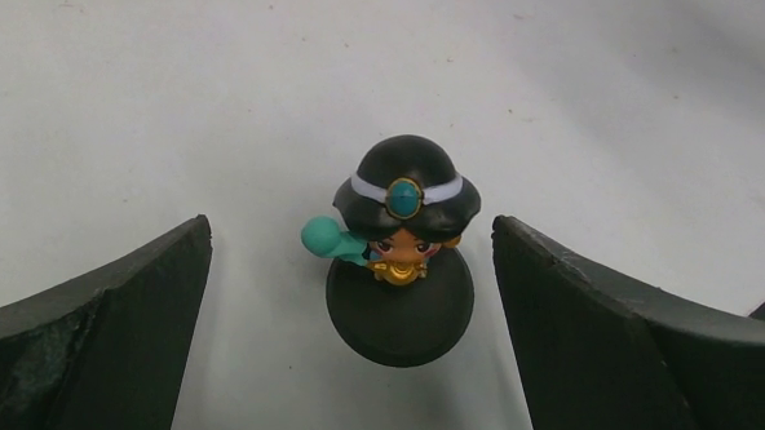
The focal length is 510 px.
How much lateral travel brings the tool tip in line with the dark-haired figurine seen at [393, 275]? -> Estimate: 12 mm to the right.
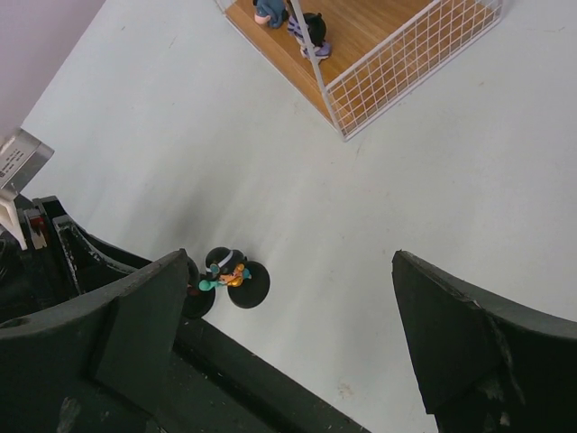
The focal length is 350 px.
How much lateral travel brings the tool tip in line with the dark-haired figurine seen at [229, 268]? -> Estimate: 53 mm to the left.
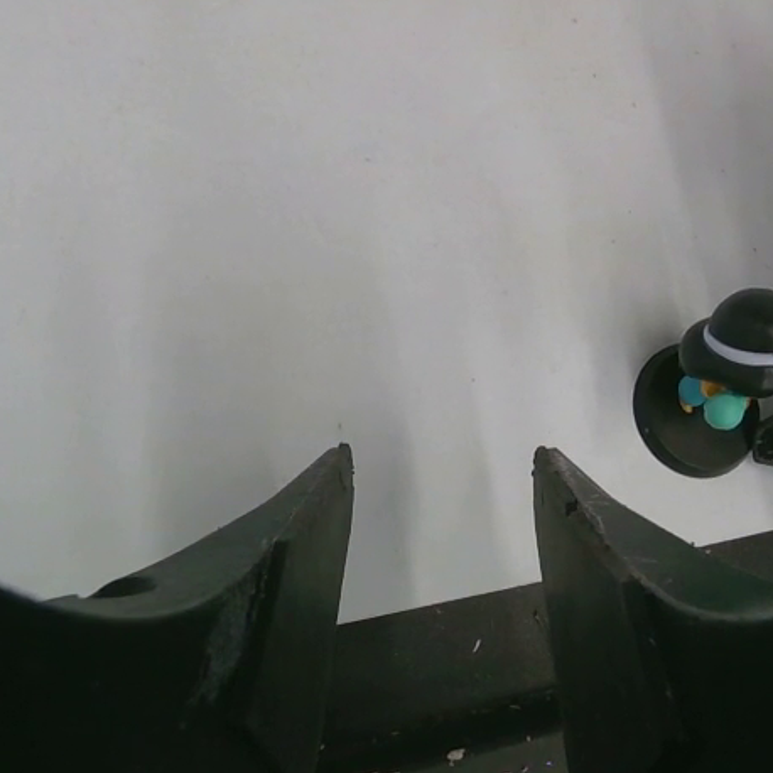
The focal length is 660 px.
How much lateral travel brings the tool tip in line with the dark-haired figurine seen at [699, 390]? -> Estimate: 78 mm to the right.
